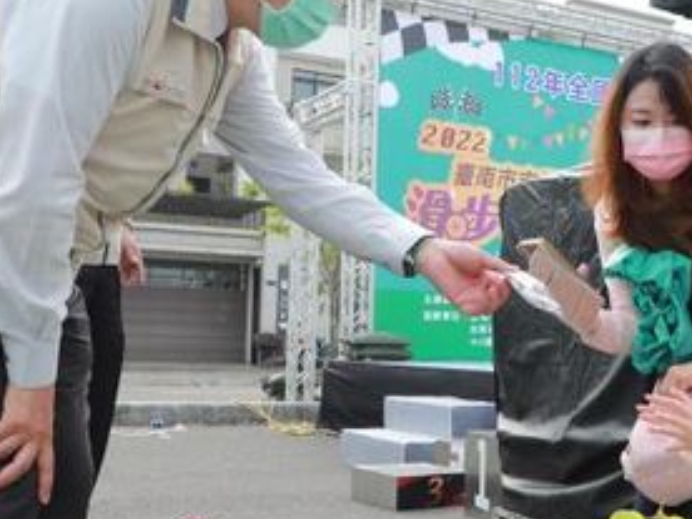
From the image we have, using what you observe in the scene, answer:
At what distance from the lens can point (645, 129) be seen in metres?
2.06

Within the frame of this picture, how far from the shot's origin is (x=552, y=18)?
998 cm

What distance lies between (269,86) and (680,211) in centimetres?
87

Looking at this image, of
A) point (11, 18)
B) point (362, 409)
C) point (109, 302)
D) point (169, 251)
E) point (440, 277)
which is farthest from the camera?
point (169, 251)

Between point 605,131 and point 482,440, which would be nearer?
point 605,131

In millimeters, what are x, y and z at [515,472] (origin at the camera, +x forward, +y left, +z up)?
(3043, -499, -629)

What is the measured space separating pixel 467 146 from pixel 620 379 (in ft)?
22.8

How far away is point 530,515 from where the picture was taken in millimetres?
2952

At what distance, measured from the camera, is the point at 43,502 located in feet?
5.33

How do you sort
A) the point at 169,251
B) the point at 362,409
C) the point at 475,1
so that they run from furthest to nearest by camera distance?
1. the point at 169,251
2. the point at 475,1
3. the point at 362,409

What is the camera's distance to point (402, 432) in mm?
6304

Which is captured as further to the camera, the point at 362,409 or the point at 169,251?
the point at 169,251

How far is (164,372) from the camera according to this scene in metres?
20.3

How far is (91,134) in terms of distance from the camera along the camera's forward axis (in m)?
1.52

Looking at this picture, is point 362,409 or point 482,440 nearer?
point 482,440

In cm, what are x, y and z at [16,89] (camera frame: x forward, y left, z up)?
(147, 43, 22)

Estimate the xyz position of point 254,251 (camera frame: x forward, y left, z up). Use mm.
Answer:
(25267, 2119, 158)

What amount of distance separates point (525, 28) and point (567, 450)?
764 centimetres

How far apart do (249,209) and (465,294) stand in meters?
23.6

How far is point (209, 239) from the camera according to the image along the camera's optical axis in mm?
25020

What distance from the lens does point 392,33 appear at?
917cm

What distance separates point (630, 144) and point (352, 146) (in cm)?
699

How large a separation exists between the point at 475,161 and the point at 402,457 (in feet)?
15.1
